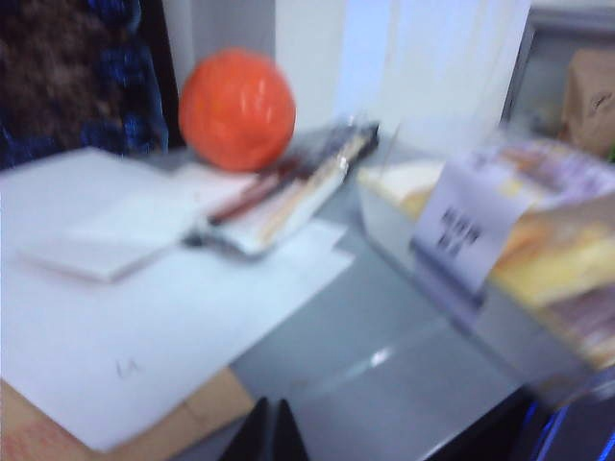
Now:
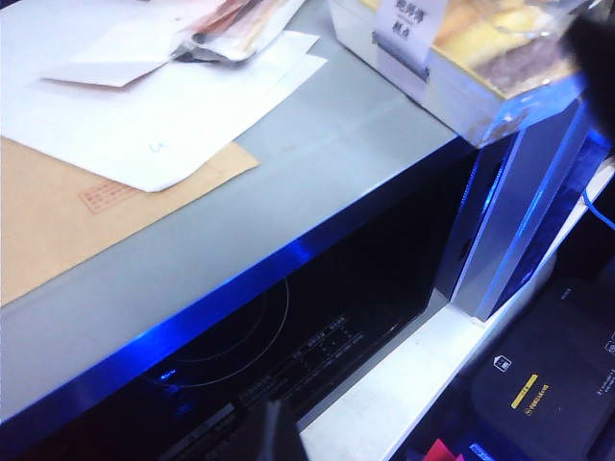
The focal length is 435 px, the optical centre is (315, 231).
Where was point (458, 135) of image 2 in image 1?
[522, 384]
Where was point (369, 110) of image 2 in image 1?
[405, 333]
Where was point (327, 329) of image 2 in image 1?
out of view
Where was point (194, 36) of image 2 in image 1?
[209, 220]
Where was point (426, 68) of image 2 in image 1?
[480, 295]
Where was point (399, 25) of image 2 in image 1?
[446, 240]
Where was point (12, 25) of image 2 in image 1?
[17, 185]
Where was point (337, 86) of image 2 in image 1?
[366, 295]
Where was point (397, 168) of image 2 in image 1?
[448, 434]
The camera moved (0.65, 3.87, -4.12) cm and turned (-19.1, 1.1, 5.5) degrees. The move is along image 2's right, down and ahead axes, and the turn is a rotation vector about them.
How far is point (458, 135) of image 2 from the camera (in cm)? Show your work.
In image 1: (522, 384)
Lens distortion: small
Without the rotation = (522, 384) rotated by (19.1, -1.1, -5.5) degrees = (508, 214)
Shift in y = 214 − 135 = 79 px
Pixels from centre = 214 − 231 = -17 px
Depth = (focal length × move down − pixels from centre × move ahead) / shift = (435 × 3.87 − (-17) × (-4.12)) / 79 = (1683.45 − 70.04) / 79 = 1613.41 / 79 = 20.4 cm
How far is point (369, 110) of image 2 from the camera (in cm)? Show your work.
In image 1: (405, 333)
Lens distortion: small
Without the rotation = (405, 333) rotated by (19.1, -1.1, -5.5) degrees = (397, 178)
Shift in y = 178 − 110 = 68 px
Pixels from centre = 178 − 231 = -53 px
Depth = (focal length × move down − pixels from centre × move ahead) / shift = (435 × 3.87 − (-53) × (-4.12)) / 68 = (1683.45 − 218.36) / 68 = 1465.09 / 68 = 21.5 cm
